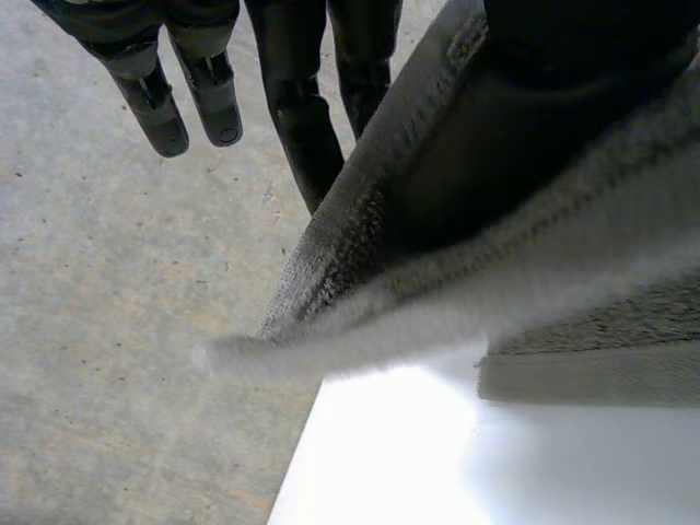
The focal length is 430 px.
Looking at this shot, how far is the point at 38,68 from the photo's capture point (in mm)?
439

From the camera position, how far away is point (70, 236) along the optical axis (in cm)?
43.9

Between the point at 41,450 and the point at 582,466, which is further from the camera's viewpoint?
the point at 41,450

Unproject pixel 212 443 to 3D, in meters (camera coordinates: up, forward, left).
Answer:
(-0.194, 0.466, 0.151)

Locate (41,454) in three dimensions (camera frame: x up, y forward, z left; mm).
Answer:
(-187, 423, 308)

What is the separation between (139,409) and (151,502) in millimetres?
99

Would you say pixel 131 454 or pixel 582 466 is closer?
pixel 582 466

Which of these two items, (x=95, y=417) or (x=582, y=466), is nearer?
(x=582, y=466)

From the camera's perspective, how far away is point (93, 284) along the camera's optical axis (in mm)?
442

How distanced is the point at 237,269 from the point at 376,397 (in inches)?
9.47

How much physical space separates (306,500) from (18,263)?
1.195ft

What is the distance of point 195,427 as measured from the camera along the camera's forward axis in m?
0.462

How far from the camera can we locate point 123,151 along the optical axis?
0.456 m

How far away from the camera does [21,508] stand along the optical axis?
417 mm

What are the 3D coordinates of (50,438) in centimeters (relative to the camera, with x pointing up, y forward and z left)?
(-17.2, 42.6, 30.1)

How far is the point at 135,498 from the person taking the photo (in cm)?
44.3

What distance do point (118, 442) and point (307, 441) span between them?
196 millimetres

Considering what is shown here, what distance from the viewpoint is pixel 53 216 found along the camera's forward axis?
435mm

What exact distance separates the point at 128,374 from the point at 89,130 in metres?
0.260

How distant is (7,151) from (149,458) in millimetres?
346

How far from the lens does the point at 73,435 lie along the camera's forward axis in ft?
1.415
